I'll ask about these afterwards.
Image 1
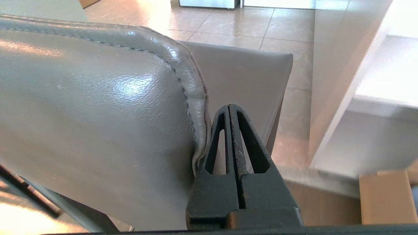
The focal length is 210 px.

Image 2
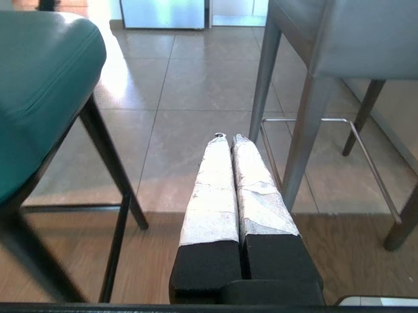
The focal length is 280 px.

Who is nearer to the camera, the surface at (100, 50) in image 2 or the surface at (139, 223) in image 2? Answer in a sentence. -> Comparing the surface at (100, 50) in image 2 and the surface at (139, 223) in image 2, the smaller distance from the camera belongs to the surface at (100, 50) in image 2.
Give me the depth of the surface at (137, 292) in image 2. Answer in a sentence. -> The image puts the surface at (137, 292) in image 2 at a depth of 730 millimetres.
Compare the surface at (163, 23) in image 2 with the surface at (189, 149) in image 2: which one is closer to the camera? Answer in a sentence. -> Out of the surface at (163, 23) in image 2 and the surface at (189, 149) in image 2, closest to the camera is the surface at (189, 149) in image 2.
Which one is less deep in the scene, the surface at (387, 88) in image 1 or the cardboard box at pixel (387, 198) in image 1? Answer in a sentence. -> The surface at (387, 88) in image 1 and the cardboard box at pixel (387, 198) in image 1 differ in depth, and the closer of them is the surface at (387, 88) in image 1.
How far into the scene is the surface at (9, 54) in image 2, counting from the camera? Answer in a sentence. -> From the lens, the surface at (9, 54) in image 2 is about 314 millimetres away.
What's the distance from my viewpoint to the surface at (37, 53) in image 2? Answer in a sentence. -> The camera depth at the surface at (37, 53) in image 2 is 326 millimetres.
